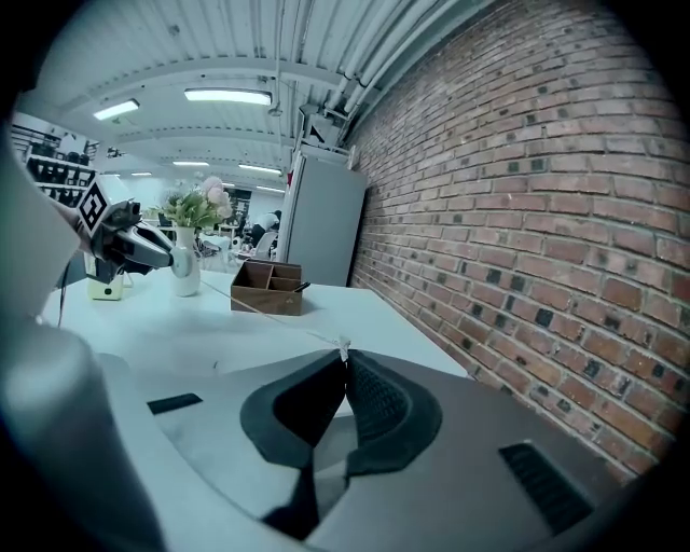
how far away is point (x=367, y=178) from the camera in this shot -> 1.18 meters
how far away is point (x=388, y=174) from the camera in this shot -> 1.02 meters
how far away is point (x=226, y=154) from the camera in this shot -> 3.33 meters
